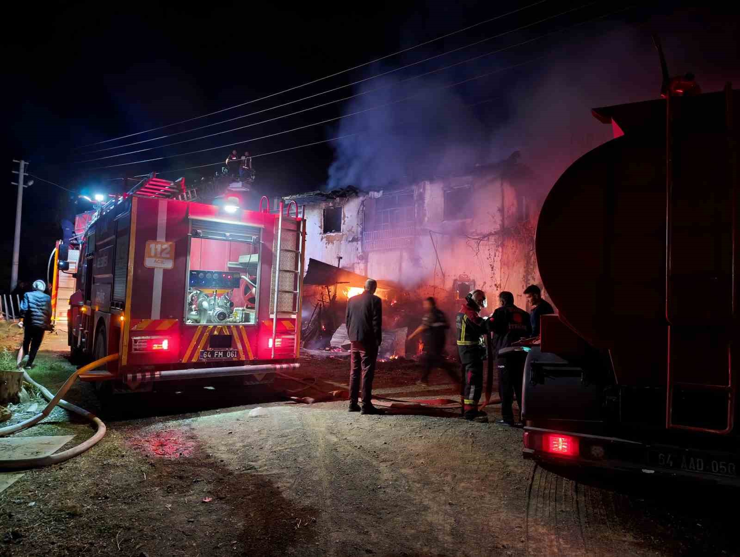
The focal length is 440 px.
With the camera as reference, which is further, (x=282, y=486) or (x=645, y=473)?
(x=282, y=486)

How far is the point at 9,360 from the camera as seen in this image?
8.11 meters

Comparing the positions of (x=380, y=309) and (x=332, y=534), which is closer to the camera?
(x=332, y=534)

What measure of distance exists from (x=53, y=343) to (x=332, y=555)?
1488cm

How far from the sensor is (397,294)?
2178 cm

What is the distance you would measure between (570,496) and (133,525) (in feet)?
11.0

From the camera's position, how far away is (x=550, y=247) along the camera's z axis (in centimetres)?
316

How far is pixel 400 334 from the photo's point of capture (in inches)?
653

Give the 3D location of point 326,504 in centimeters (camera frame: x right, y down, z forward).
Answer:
(-34, 176, 343)

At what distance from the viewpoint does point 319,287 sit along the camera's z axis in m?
20.7

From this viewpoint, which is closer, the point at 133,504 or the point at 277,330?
the point at 133,504

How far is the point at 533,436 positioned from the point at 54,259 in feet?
45.3

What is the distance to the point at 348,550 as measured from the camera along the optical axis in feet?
9.20

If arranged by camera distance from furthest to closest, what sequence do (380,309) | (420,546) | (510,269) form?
(510,269) → (380,309) → (420,546)

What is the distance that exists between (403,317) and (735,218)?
16.5 m

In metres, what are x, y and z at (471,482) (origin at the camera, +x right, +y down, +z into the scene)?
(0.90, 1.80, 3.89)

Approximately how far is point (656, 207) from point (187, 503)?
400cm

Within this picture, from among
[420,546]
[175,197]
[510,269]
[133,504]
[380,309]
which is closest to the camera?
[420,546]

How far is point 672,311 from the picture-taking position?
2725 mm

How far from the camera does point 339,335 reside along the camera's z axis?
17.1 meters

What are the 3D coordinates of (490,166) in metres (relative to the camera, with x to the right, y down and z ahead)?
(5.43, -5.01, 19.78)

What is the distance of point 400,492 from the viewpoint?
3676 millimetres

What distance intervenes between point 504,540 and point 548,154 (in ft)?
60.8
